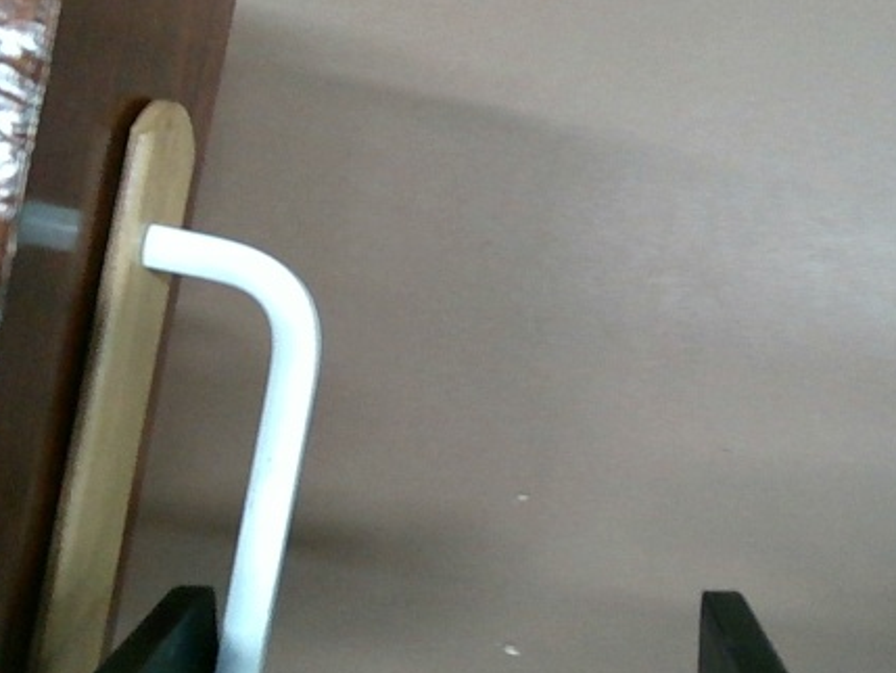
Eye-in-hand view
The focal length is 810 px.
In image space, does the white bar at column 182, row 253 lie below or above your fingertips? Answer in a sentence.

In the photo, the white bar at column 182, row 253 is above the fingertips.

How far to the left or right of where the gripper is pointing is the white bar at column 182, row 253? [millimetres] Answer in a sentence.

Compared with the fingertips, the white bar at column 182, row 253 sits off to the side by 46 millimetres to the left.

